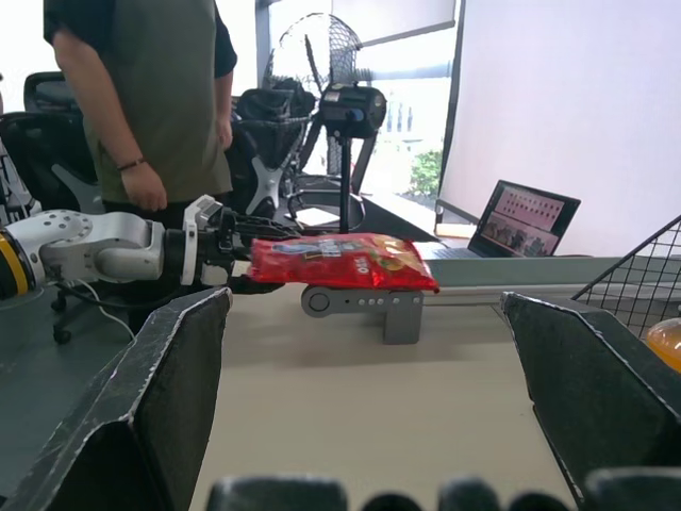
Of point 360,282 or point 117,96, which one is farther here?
point 117,96

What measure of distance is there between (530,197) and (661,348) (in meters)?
0.811

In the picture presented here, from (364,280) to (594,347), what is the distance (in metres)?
0.354

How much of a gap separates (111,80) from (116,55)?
0.187 ft

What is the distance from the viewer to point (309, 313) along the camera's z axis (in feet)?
1.432

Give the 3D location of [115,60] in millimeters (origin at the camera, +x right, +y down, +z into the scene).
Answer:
(-494, -439, 936)

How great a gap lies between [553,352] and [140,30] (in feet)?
3.631

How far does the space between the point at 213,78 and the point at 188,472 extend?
1.132 metres

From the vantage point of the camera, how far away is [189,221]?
43.7cm

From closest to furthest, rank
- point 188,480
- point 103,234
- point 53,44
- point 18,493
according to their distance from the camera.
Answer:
1. point 18,493
2. point 188,480
3. point 103,234
4. point 53,44

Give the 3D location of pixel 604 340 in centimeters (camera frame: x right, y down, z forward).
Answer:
(4.5, 1.4, 7.0)

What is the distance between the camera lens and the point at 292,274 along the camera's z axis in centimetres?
42.0

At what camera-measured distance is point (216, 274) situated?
0.447m

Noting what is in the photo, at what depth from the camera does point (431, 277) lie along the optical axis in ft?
1.456

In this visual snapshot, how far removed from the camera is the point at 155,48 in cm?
95.0

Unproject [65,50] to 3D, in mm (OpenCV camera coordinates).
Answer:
(-568, -432, 877)

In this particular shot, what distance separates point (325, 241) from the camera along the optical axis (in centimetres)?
48.3

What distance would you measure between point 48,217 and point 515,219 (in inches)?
37.69

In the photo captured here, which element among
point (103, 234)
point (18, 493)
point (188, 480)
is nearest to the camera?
point (18, 493)

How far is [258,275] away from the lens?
42.1 centimetres

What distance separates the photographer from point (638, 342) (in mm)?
69

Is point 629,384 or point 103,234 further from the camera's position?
point 103,234
